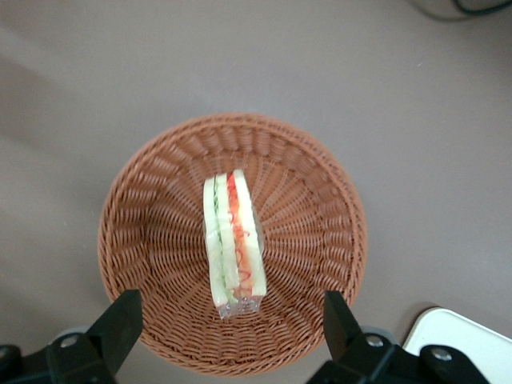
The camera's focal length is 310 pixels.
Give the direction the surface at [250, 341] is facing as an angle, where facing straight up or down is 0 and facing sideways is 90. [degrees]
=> 54 deg
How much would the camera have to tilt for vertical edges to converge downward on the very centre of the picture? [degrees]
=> 4 deg
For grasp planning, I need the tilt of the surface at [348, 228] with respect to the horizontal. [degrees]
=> 69 deg
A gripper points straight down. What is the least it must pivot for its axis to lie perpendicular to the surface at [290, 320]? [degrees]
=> 57 deg
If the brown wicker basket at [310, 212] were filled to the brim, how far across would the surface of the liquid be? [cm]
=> 27 cm
